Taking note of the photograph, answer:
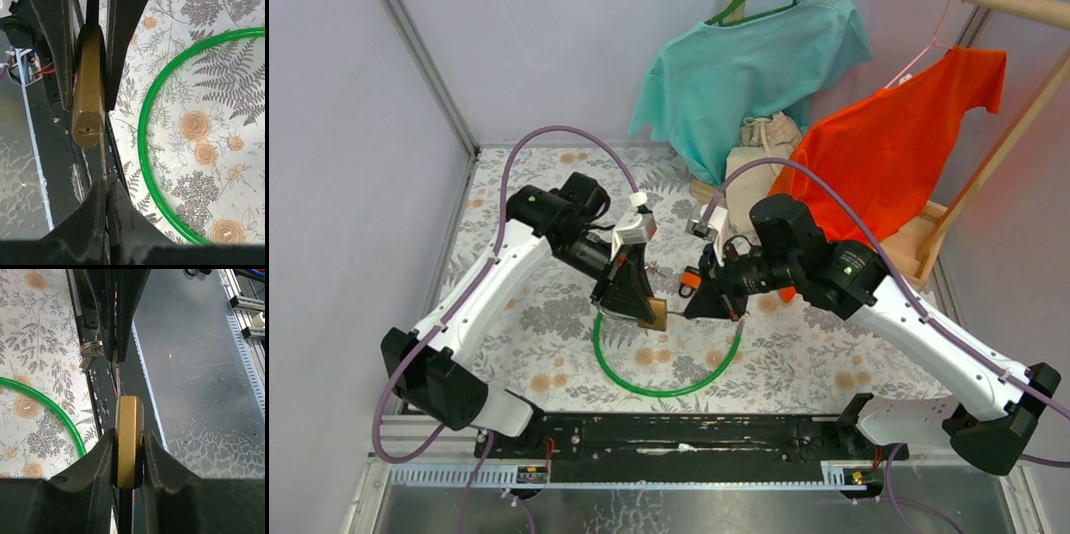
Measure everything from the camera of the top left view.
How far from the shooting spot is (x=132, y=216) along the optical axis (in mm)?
96

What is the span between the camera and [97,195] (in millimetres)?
117

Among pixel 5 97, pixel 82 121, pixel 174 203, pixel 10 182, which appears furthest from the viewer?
pixel 5 97

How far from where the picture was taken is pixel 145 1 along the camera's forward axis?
124 mm

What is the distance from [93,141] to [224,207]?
11.36 inches

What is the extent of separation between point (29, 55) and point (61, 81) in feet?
1.424

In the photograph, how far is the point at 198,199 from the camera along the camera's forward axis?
40.8cm

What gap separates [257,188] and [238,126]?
80 mm

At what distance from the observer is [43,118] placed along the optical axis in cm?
50.2

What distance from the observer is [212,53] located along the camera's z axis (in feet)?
1.448

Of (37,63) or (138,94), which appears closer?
(138,94)

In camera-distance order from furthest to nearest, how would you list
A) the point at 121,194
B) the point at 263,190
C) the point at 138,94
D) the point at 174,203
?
1. the point at 138,94
2. the point at 174,203
3. the point at 263,190
4. the point at 121,194

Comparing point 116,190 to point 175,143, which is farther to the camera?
point 175,143

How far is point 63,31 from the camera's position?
5.11 inches

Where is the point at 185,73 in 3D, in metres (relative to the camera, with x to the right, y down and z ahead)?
(0.073, -0.082, 0.448)

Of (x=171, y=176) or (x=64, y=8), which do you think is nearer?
(x=64, y=8)

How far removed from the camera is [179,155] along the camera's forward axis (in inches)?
16.82

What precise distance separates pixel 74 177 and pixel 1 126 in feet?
0.564

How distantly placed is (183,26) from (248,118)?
162 mm

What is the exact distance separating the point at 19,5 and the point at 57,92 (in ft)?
0.484

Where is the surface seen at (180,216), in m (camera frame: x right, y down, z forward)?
(0.062, 0.110, 0.410)

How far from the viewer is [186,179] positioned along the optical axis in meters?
0.417

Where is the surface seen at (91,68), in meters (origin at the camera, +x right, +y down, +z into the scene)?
(-0.019, -0.029, 0.142)
